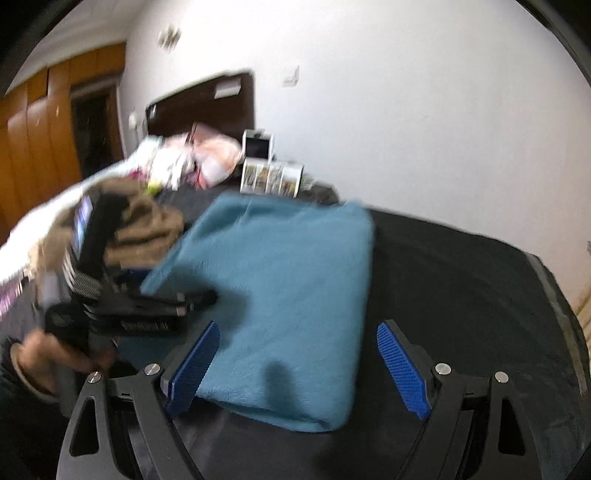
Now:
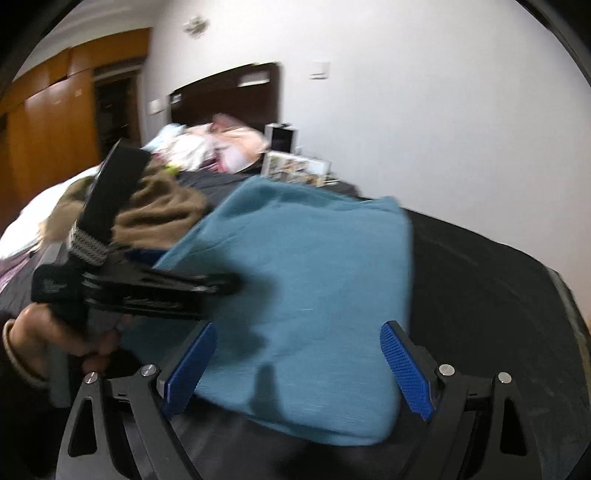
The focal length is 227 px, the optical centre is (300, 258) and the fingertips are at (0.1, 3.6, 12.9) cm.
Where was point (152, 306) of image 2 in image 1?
[142, 329]
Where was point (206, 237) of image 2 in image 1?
[184, 258]
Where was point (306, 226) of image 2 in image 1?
[272, 239]
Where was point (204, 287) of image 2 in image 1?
[183, 311]
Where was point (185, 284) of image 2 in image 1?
[169, 308]
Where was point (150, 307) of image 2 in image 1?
[141, 330]
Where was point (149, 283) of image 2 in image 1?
[138, 309]
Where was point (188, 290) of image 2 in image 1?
[170, 314]
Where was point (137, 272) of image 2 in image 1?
[128, 299]
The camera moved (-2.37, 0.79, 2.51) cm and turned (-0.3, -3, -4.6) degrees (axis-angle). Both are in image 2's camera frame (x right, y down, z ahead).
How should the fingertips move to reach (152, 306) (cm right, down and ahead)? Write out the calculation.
Match in image 1: (142, 329)
Lens distortion: too large to triangulate
Depth by eye ≈ 11.2 cm
Right of the camera ≈ -8.8 cm
Down from the camera ≈ 2.9 cm
From the fingertips = (right, down, depth) - fingertips = (-8.8, 2.9, 11.2) - (0.1, 3.6, 12.9) = (-8.9, -0.7, -1.7) cm
Between the fingers? no
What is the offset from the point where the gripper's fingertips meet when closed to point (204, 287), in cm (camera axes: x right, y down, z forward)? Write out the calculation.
Match in image 1: (183, 311)
Lens distortion: too large to triangulate
Depth by eye ≈ 13.9 cm
Right of the camera ≈ -6.4 cm
Down from the camera ≈ 1.9 cm
From the fingertips = (right, down, depth) - fingertips = (-6.4, 1.9, 13.9) - (0.1, 3.6, 12.9) = (-6.5, -1.7, 1.0) cm
Between the fingers? no
